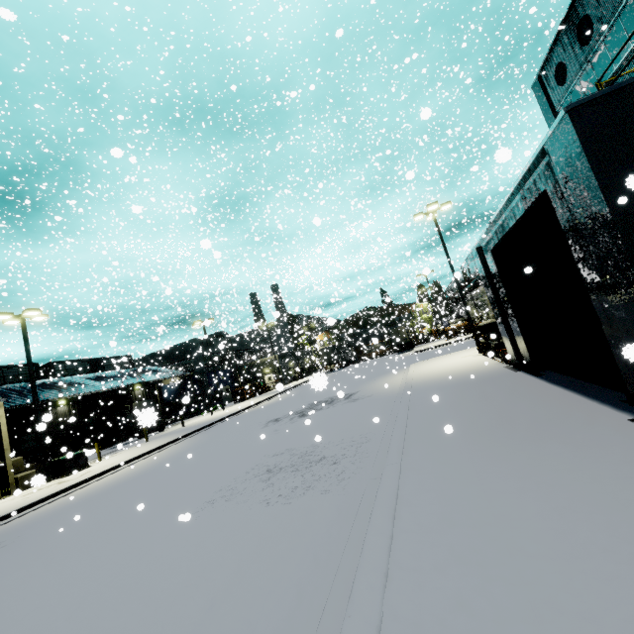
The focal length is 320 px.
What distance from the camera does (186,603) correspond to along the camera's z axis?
4273 millimetres

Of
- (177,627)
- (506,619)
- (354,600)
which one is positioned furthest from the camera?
(177,627)

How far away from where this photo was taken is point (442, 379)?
46.7 feet

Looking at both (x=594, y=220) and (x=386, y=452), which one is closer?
(x=594, y=220)

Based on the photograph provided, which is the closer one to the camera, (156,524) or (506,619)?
(506,619)

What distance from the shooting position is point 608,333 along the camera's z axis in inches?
229

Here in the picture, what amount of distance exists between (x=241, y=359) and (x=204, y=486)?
46.5 metres

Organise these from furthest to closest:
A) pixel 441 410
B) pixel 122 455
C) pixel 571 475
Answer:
pixel 122 455 → pixel 441 410 → pixel 571 475

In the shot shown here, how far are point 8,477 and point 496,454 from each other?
2608cm

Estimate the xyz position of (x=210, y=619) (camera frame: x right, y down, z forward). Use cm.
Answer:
(-129, 367, 385)

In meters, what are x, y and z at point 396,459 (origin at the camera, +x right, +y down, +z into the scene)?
(1.62, 2.88, 6.43)

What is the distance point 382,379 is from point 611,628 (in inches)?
820

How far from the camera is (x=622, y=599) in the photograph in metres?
2.42

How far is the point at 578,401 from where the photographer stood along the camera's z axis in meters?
6.81

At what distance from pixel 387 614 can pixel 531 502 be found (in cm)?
226

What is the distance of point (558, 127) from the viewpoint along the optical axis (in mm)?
4977

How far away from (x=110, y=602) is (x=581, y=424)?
827 cm

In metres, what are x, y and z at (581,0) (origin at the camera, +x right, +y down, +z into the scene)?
(11.95, -14.27, 14.30)

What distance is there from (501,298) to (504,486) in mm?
9094

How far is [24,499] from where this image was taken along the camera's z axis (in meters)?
14.4

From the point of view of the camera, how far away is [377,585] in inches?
126

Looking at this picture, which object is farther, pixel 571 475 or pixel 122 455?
pixel 122 455

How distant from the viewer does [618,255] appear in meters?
4.57
